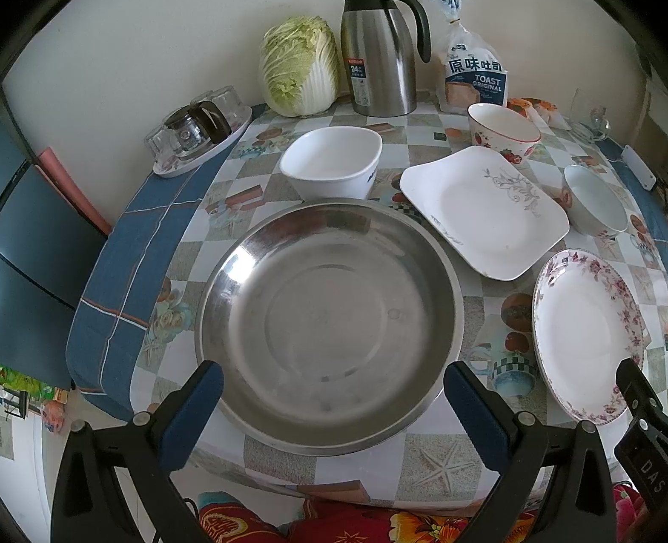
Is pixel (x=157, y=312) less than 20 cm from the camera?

no

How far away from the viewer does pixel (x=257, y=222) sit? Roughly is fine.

approx. 0.32 m

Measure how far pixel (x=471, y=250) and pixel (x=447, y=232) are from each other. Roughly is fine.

approx. 0.03 m

